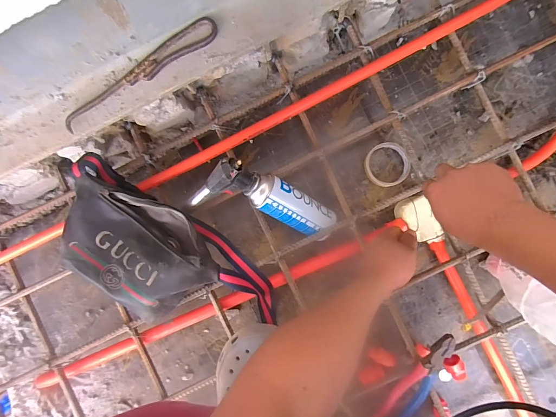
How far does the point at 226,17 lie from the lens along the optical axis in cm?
46.0

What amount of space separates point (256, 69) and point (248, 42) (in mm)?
201

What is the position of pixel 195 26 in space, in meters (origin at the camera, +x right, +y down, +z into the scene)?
(-0.121, -0.268, 0.454)

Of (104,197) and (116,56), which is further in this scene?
(104,197)

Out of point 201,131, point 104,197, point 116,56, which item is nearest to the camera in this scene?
point 116,56

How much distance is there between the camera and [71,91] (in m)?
0.473

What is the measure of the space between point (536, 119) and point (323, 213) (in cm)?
48.1

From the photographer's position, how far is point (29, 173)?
0.613 metres

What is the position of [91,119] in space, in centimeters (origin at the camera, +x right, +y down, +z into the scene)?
(-28.6, -13.7, 47.4)

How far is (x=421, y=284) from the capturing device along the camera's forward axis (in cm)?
63.5

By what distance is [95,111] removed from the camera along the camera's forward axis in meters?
0.473

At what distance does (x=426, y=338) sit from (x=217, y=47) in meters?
0.667

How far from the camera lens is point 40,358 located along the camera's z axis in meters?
0.742

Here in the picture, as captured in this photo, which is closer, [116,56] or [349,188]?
[116,56]

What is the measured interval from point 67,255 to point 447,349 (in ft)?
2.201

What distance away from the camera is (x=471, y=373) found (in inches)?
24.68

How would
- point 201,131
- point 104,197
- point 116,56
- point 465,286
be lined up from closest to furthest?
point 116,56 < point 104,197 < point 465,286 < point 201,131

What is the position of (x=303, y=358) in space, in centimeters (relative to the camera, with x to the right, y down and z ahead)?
(2.4, 14.5, 29.9)

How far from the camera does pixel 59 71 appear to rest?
431 millimetres

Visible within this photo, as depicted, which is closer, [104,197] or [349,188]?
[104,197]

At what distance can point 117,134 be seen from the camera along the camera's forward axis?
2.088ft

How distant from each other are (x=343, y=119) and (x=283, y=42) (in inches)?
7.64

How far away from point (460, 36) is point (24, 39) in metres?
0.727
